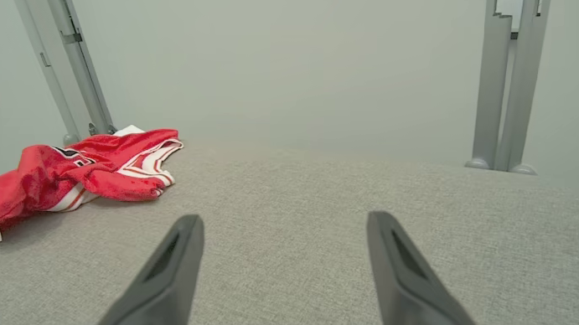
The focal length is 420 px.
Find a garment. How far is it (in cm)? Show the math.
Position in the image: (81, 166)
Edge pixels: (39, 145), (59, 211)
Size in the image = sqrt((59 - 39)^2 + (211 - 145)^2) = 69 px
True size ≈ 7.3 cm
Depth = focal length * true size / size in the image = 420 * 7.3 / 69 = 44.4 cm
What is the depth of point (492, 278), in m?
0.268
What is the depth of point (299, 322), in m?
0.262
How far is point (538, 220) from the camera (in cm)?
31.8
